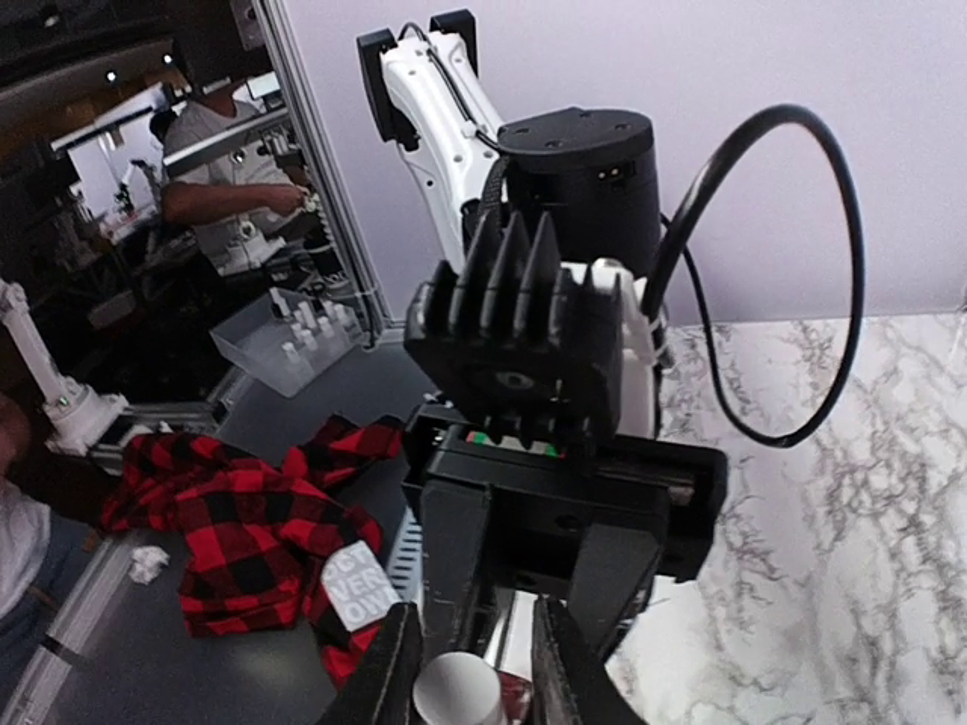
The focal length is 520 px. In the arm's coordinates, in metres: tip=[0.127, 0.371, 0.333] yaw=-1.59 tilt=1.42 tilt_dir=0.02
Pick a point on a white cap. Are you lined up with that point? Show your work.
White cap: at (458, 687)
Where the gripper would land if it went straight down: below the picture
Offset right in the picture ~ -0.003 m
Offset up in the picture ~ -0.015 m (as if seen from straight overhead; perspective puts the point's pixel above the landing spot)
Picture right, in the arm's axes = (cos(yaw), sin(yaw)) = (cos(-1.59), sin(-1.59)) = (-0.019, -1.000)
Picture up, in the arm's axes = (-sin(yaw), cos(yaw)) = (1.000, -0.019)
Move = offset right * picture right + offset up * picture up = -0.003 * (-0.019, -1.000) + (-0.015) * (1.000, -0.019) = (-0.015, 0.003) m
Target = tip + move = (0.127, 0.371) + (-0.015, 0.003) = (0.112, 0.374) m
Length of the move = sqrt((-0.015)**2 + 0.003**2) = 0.015 m
Lined up (within 0.02 m)? 0.015 < 0.02, so yes
